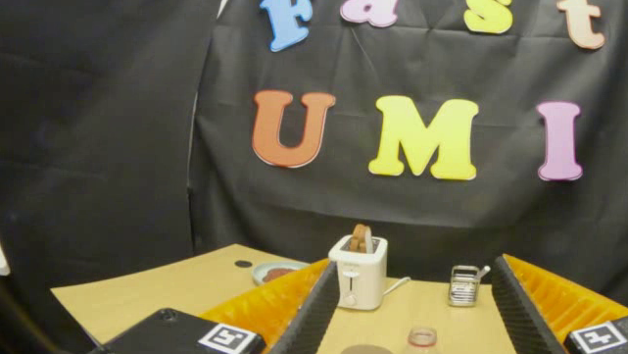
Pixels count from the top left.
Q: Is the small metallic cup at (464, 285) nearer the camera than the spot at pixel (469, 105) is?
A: yes
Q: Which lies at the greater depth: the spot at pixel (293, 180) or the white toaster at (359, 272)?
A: the spot at pixel (293, 180)
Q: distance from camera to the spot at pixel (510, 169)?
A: about 84.8 cm
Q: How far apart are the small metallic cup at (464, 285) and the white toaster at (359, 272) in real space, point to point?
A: about 27.7 cm
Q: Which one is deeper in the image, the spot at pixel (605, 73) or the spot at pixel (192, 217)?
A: the spot at pixel (192, 217)
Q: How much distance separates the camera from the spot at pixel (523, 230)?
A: about 83.4 cm
